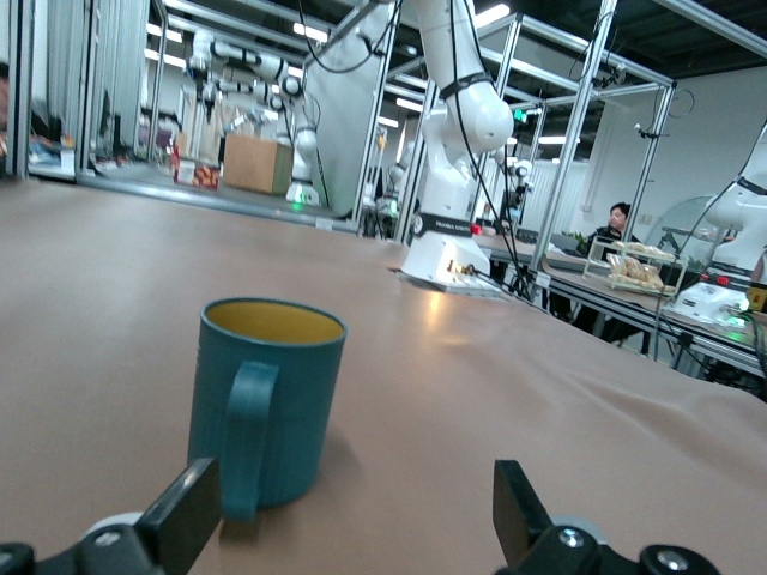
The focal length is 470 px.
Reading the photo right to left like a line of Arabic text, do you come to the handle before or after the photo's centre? After.
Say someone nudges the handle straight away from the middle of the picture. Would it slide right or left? Left.
